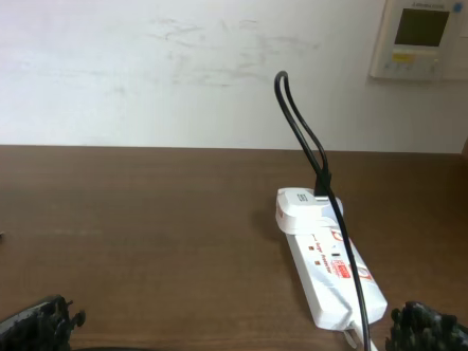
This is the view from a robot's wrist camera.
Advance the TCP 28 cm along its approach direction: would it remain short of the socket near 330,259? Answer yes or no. No
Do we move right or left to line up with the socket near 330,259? Right
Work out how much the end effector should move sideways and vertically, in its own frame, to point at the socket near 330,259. Right 9.2 cm; down 13.2 cm
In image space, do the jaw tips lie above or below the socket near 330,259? Below
